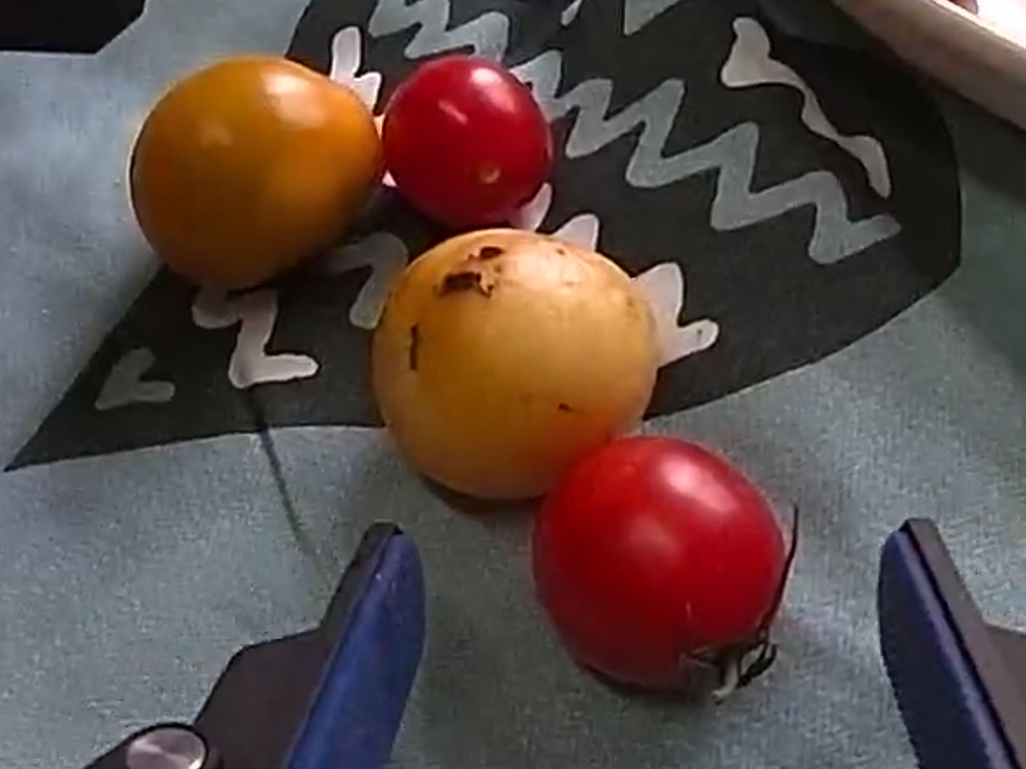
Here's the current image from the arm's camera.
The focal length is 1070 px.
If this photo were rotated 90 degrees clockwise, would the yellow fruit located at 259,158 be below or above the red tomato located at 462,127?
above

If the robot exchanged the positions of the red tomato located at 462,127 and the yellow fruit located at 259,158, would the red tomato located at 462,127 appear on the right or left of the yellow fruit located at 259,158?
left

